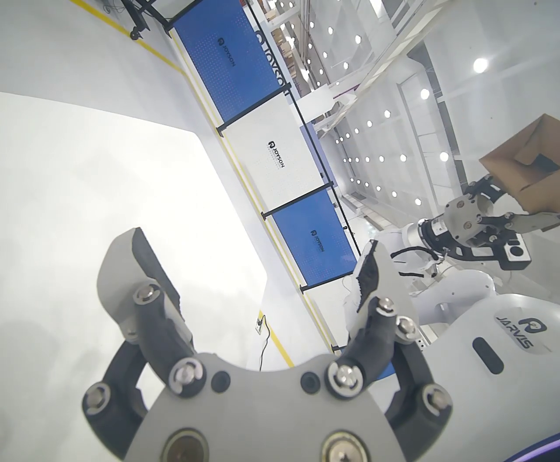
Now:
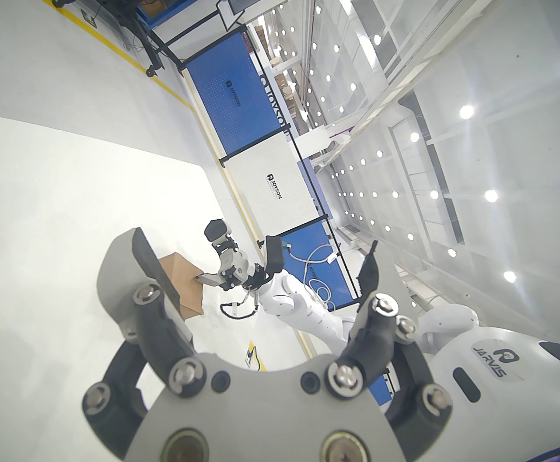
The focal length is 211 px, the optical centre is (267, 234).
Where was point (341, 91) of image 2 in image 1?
[345, 45]
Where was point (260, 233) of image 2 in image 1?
[263, 205]
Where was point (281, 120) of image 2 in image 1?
[280, 82]
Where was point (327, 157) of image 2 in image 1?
[331, 120]
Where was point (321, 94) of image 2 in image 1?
[323, 49]
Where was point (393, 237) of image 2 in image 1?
[400, 203]
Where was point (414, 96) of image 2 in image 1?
[424, 48]
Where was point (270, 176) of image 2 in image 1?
[271, 143]
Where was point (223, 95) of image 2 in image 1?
[216, 55]
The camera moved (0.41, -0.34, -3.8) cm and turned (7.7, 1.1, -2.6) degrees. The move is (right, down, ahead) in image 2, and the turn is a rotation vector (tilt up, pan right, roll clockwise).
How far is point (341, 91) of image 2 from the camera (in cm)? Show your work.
Same point in image 1: (345, 45)
Lens distortion: too large to triangulate
Estimated depth: about 548.6 cm
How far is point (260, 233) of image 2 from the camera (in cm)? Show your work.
Same point in image 1: (263, 205)
Lens distortion: small
Corrected for the turn = (263, 205) rotated by (-7.7, -1.1, 2.6) degrees = (260, 233)
Shift in x = 260 - 260 = 0 px, too small to triangulate
Estimated depth: about 336.0 cm
